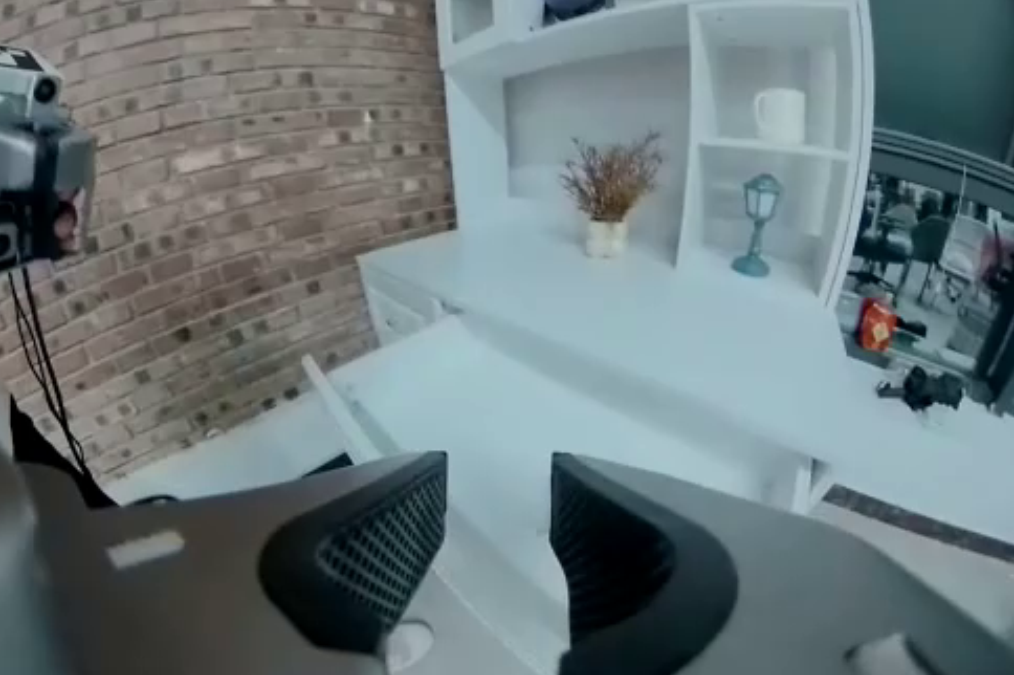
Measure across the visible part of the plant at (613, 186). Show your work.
True size ≈ 15.6 cm
Endpoints: (610, 144), (617, 222)
Size in the image = √((617 - 610)² + (222 - 144)²) = 78 px
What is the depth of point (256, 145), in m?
0.642
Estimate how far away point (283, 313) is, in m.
0.818
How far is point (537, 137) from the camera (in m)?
1.006
